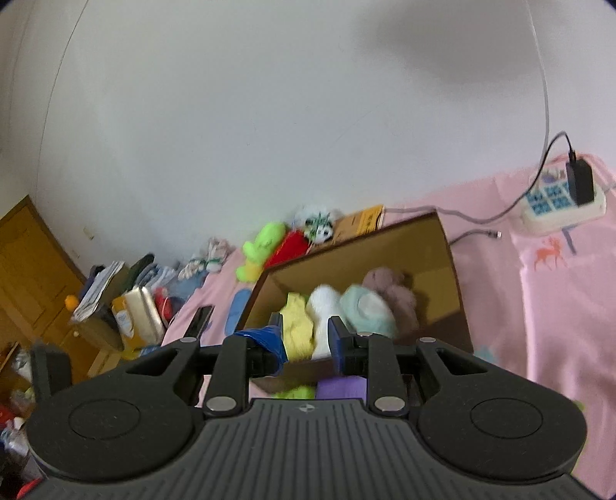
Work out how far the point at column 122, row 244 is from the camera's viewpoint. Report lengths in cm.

132.0 cm

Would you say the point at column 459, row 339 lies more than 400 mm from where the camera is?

no

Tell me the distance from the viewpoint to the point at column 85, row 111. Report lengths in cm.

80.7 cm

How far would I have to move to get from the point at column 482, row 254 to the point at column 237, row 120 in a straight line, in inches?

25.2 in

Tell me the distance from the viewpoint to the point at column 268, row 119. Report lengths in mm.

650 mm

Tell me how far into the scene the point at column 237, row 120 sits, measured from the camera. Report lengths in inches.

26.7 in

